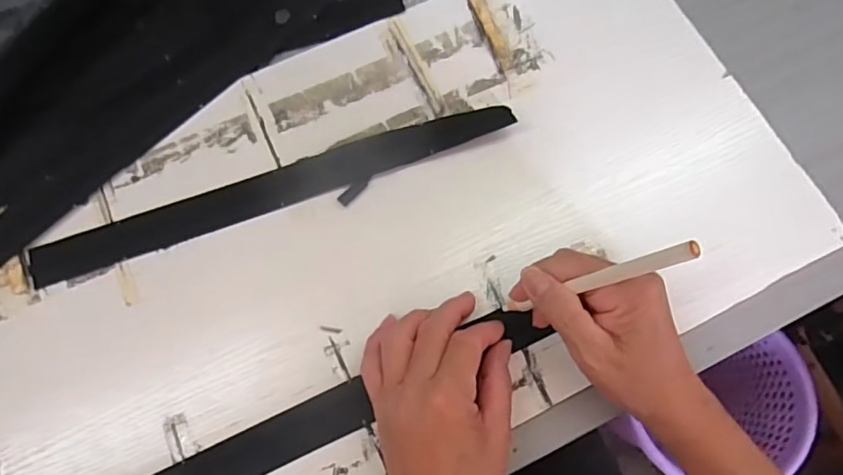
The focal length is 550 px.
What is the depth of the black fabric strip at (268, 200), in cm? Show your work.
Edge pixels: (27, 271), (511, 110)
Real span ≈ 37.1 cm
Span in pixels = sqrt((511 - 27)^2 + (271 - 110)^2) = 510 px
Distance = focal length * real span / span in pixels = 550 * 37.1 / 510 = 40.0 cm
